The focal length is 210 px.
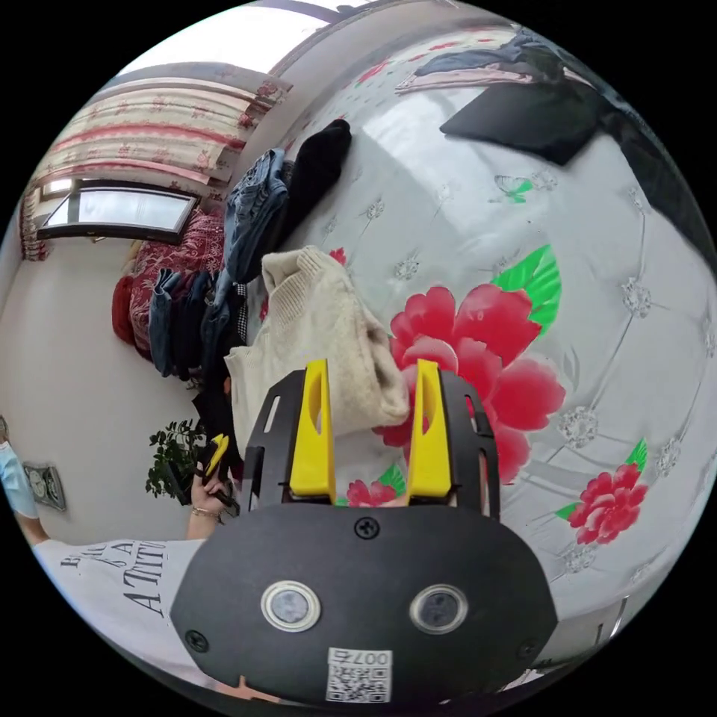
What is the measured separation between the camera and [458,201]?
17.2 cm

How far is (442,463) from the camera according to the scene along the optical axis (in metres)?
0.064

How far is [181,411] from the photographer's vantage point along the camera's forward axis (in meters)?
1.064

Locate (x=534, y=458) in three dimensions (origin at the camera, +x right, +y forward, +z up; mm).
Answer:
(138, 117, -72)

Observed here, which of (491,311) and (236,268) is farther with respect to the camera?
(236,268)

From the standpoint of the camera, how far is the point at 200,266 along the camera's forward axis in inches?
36.90

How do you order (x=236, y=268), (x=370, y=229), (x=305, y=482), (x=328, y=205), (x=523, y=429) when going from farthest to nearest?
(x=236, y=268), (x=328, y=205), (x=370, y=229), (x=523, y=429), (x=305, y=482)

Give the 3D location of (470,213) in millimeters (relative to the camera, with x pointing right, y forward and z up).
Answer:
(117, 163, 156)

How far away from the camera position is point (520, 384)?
0.132 meters

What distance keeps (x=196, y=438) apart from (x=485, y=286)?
3.709 feet

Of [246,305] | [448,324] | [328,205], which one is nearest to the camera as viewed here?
[448,324]

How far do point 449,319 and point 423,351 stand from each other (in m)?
0.040

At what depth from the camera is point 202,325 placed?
57.2cm

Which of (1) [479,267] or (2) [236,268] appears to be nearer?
(1) [479,267]

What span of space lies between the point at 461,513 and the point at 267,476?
63 mm

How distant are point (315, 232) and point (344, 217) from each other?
95mm

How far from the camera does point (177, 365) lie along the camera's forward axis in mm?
605

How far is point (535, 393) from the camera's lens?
12.3cm

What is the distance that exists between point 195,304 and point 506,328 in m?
0.720

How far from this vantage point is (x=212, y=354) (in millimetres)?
638

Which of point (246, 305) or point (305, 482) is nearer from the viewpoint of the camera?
point (305, 482)

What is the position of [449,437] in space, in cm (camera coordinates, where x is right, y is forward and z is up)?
(3.5, 7.2, -2.7)

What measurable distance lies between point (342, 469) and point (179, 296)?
70.3 cm
